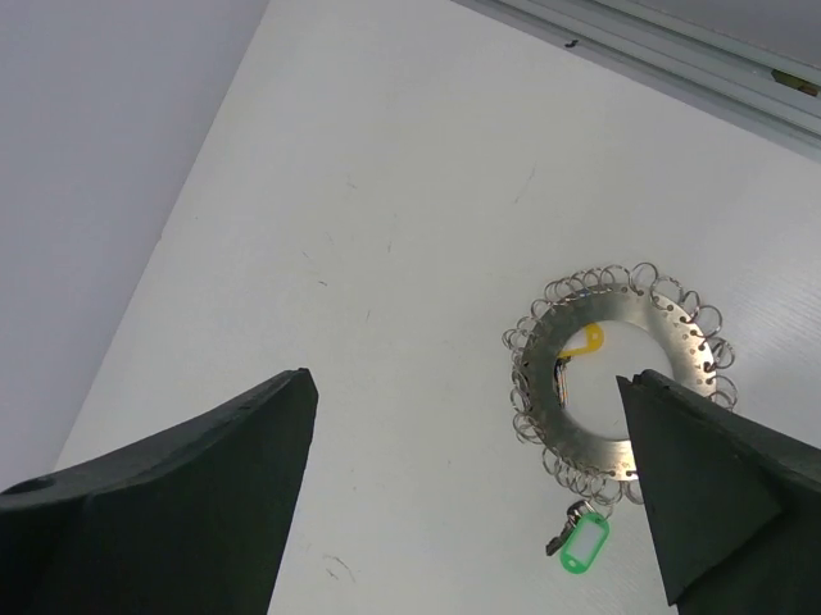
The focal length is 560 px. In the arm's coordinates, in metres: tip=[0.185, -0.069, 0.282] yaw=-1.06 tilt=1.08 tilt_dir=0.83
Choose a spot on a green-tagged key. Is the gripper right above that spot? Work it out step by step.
Green-tagged key: pixel (589, 534)
Spot straight below the gripper: (668, 374)
Gap right in the picture: about -0.059 m
Gap up in the picture: about -0.116 m
Picture right, in the arm's axes = (cos(yaw), sin(yaw)) = (cos(-1.06), sin(-1.06)) = (0.489, -0.872)
Picture up, in the arm's axes = (-sin(yaw), cos(yaw)) = (0.872, 0.489)
Move = gap right * picture right + gap up * picture up = -0.059 * (0.489, -0.872) + (-0.116) * (0.872, 0.489) = (-0.130, -0.005) m
New position = tip + move = (0.185, -0.069) + (-0.130, -0.005) = (0.055, -0.074) m
Length of the move = sqrt((-0.130)^2 + (-0.005)^2) = 0.130 m
Lined up (within 0.02 m)? 0.130 >= 0.02, so no
